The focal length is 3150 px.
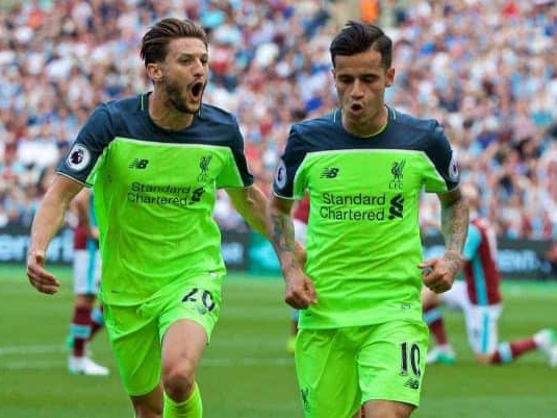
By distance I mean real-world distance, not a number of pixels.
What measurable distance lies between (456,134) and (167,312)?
4884 centimetres

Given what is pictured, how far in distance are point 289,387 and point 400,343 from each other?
12.9 m

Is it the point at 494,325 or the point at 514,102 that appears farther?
the point at 514,102

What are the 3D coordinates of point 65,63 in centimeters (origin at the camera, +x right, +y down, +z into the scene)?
(-500, -341, 7362)

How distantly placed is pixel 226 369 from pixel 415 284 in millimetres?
15720

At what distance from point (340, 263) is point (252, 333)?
81.5ft

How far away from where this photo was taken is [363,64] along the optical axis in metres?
15.4

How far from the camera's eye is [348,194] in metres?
15.9

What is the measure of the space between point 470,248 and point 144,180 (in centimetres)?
1539

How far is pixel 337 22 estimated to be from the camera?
76.5 m

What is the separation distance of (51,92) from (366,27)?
56.4m

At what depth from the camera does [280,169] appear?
53.7 feet

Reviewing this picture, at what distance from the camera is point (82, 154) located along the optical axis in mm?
16842

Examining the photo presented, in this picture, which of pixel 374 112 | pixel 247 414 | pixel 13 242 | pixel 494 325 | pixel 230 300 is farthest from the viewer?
pixel 13 242

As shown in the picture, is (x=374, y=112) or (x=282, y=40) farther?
(x=282, y=40)

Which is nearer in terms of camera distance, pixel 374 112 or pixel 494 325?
pixel 374 112

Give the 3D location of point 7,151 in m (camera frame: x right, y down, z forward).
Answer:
(-5.96, -1.26, 69.30)

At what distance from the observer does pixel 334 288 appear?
625 inches

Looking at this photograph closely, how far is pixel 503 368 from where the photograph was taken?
3272 centimetres

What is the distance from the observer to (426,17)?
74.9 meters

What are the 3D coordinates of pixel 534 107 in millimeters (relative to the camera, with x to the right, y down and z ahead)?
(5404, -2131, 66383)

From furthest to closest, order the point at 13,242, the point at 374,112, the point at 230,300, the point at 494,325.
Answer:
the point at 13,242 > the point at 230,300 > the point at 494,325 > the point at 374,112

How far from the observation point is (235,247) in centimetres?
6525
